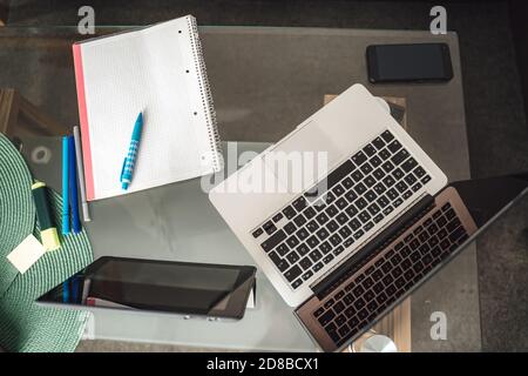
How long is the silver laptop in reality?
(A) 0.2ft (B) 0.6ft (C) 1.1ft (D) 0.4ft
Answer: C
Is the spiral notebook's width bigger than 1ft?
(A) Yes (B) No
Answer: B
Quick check: how far is the spiral notebook at (153, 93) from the laptop keyboard at (339, 208)?
(A) 0.4ft (B) 0.7ft (C) 1.2ft
Answer: C
What's the physical length of the laptop keyboard at (339, 208)?
(A) 0.5ft (B) 0.9ft
Answer: B
What's the distance from my viewpoint to the spiral notebook?
(A) 16.5ft (B) 4.2ft (C) 8.3ft (D) 2.1ft
Answer: B
Can you tell how far the laptop keyboard at (339, 208) is from the camera?
(A) 0.9ft (B) 1.9ft (C) 0.4ft (D) 4.1ft
Answer: D
